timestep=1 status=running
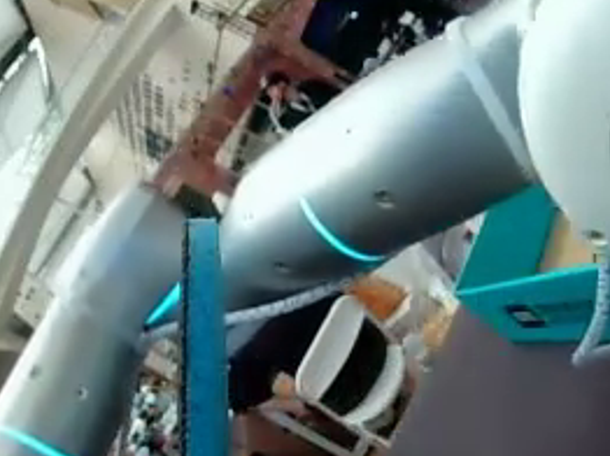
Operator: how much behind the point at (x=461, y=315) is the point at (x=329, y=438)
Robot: Approximately 1.42m
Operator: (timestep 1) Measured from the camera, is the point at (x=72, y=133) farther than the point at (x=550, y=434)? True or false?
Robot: True
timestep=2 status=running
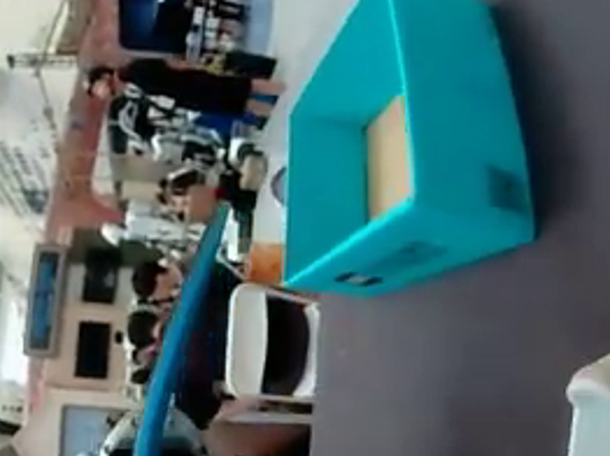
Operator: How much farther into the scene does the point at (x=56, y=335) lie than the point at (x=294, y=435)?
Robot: Approximately 3.71m
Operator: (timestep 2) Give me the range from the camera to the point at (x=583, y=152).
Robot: Approximately 0.38m
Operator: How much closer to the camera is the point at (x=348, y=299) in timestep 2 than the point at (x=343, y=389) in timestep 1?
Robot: 1.00m
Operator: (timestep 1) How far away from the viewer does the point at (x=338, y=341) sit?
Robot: Approximately 1.78m
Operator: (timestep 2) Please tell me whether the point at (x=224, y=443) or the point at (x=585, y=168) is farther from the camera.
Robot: The point at (x=224, y=443)
